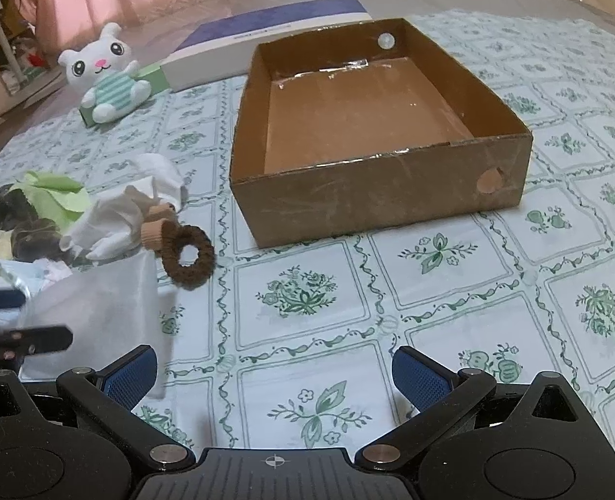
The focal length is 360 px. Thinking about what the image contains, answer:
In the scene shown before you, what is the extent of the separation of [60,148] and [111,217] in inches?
15.52

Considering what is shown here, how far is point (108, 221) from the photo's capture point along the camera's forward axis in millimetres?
283

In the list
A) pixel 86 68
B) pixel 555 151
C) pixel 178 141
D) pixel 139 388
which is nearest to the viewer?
pixel 139 388

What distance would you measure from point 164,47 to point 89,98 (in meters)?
0.493

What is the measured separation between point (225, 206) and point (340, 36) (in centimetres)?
31.6

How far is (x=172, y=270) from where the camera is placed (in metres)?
0.260

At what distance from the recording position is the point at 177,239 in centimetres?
28.1

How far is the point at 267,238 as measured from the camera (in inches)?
10.57

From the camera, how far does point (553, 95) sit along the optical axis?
0.356m

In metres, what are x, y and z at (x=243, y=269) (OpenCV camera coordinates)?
(-0.046, 0.014, 0.264)

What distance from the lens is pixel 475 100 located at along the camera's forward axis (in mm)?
286

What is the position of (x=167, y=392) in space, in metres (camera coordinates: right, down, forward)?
(-0.087, 0.089, 0.204)

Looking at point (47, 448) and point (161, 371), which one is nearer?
point (47, 448)

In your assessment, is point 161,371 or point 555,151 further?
point 555,151

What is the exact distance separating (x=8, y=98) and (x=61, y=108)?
3.839 ft

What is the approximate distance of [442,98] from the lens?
372 millimetres

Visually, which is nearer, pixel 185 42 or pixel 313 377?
pixel 313 377

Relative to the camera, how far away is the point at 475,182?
23.4cm

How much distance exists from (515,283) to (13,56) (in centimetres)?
198.9

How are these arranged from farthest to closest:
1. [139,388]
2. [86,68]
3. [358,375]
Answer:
[86,68], [358,375], [139,388]

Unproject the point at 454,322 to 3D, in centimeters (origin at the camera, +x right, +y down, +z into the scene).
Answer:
(8.8, 4.2, 20.2)

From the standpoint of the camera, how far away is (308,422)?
181mm

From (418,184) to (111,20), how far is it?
2.235m
